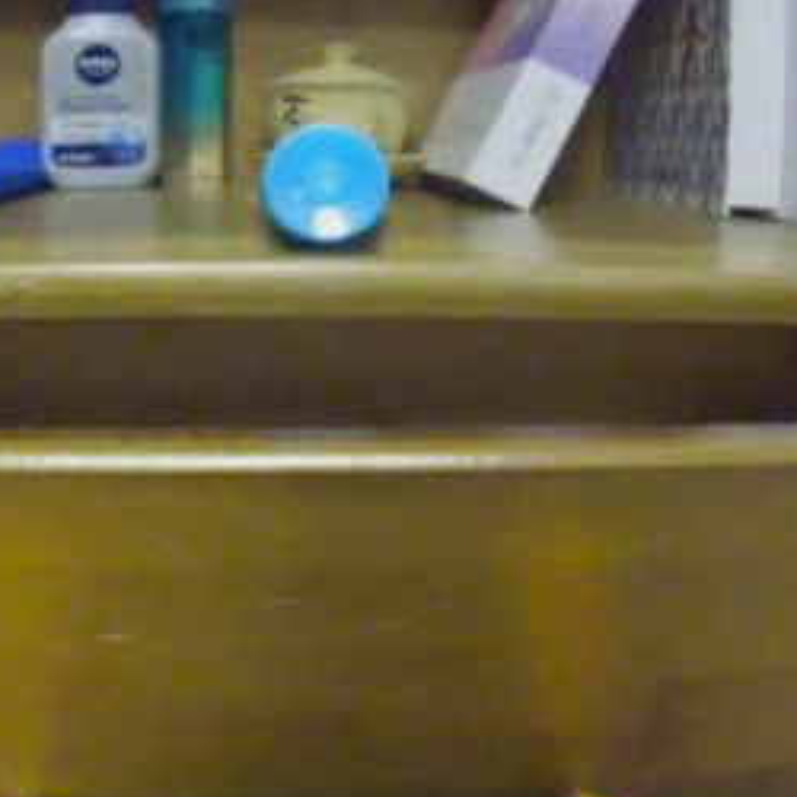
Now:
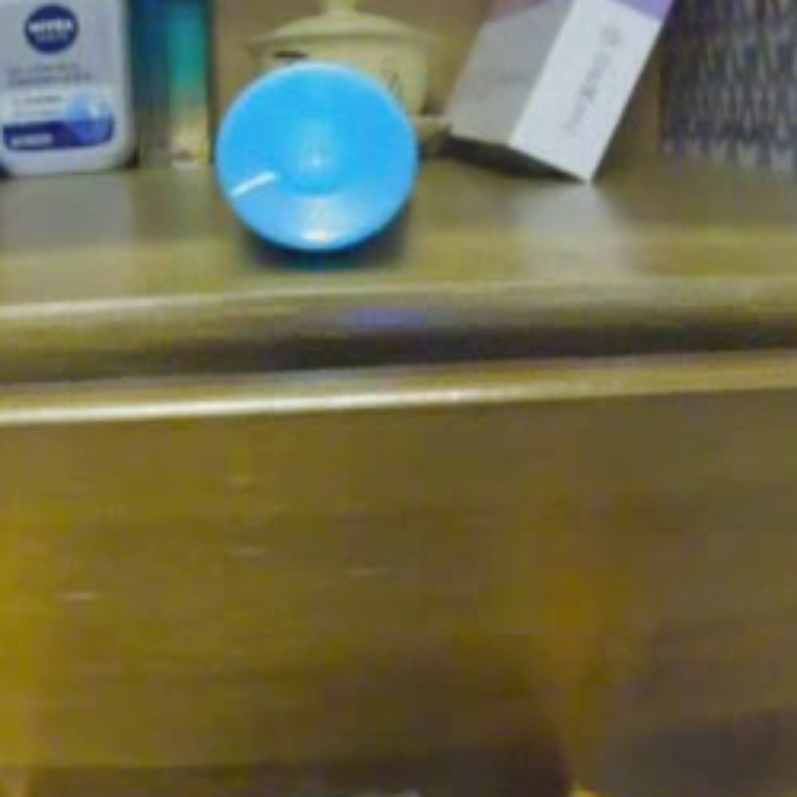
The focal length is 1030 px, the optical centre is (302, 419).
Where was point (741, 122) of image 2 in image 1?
[663, 167]
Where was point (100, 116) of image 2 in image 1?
[134, 141]
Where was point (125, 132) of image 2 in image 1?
[154, 156]
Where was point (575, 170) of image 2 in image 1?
[517, 202]
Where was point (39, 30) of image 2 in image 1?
[87, 65]
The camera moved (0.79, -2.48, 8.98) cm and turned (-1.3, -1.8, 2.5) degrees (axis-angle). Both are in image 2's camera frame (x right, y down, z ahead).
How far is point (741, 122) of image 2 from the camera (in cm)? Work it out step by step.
Match in image 1: (663, 167)
Lens distortion: too large to triangulate
Estimated depth ≈ 37.8 cm
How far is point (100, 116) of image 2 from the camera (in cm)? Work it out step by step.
Match in image 1: (134, 141)
Lens distortion: too large to triangulate
Estimated depth ≈ 41.6 cm
